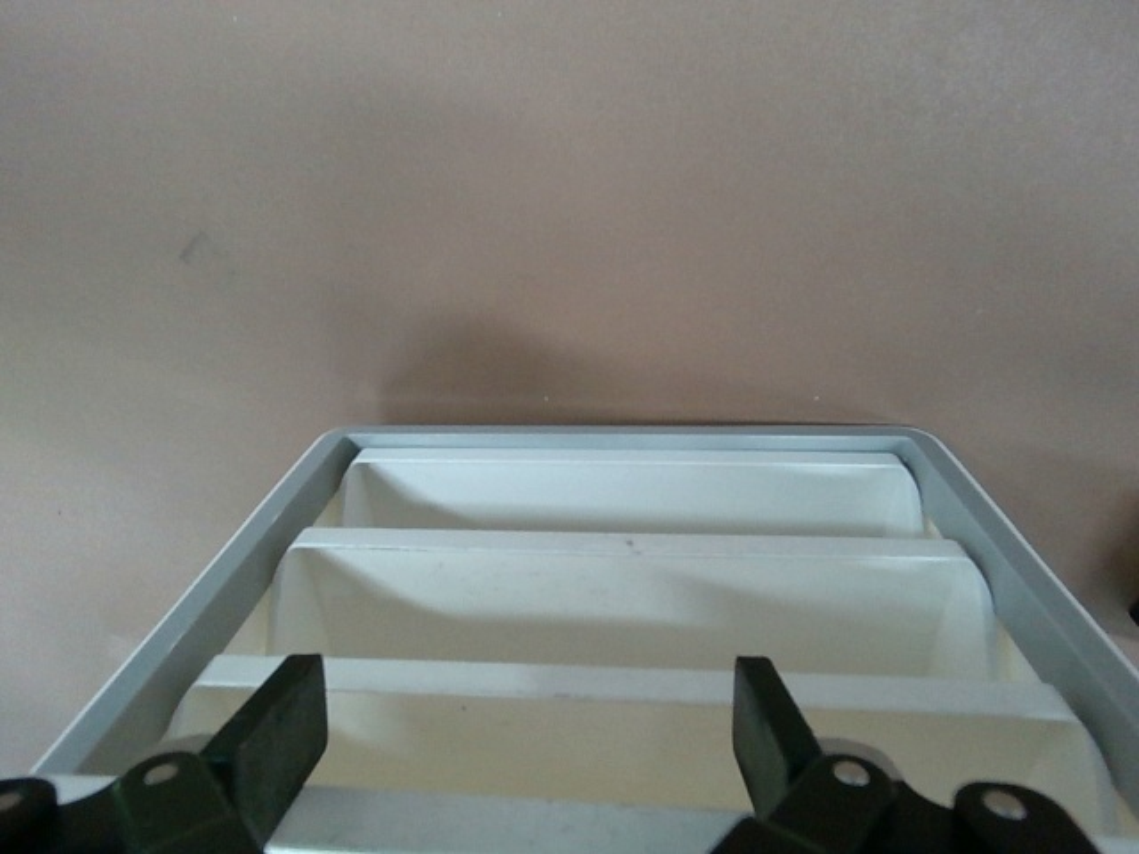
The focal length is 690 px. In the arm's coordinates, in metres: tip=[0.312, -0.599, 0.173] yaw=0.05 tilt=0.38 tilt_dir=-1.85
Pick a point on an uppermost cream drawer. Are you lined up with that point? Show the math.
Uppermost cream drawer: at (534, 822)
Where the gripper would land: (531, 695)
Error right in the image ≈ 0.006 m
Error up in the image ≈ -0.002 m
Image right, in the arm's axes = (cos(yaw), sin(yaw)) = (cos(0.05), sin(0.05)) = (0.999, 0.050)
Image up, in the arm's axes = (-sin(yaw), cos(yaw)) = (-0.050, 0.999)
Move = error right × image right + error up × image up = 0.006 × (0.999, 0.050) + (-0.002) × (-0.050, 0.999) = (0.006, -0.002) m
Goal = tip + move = (0.312, -0.599) + (0.006, -0.002) = (0.318, -0.601) m
Distance to move = √(0.006² + (-0.002)²) = 0.006 m
Lined up (within 0.02 m)? 0.006 < 0.02, so yes
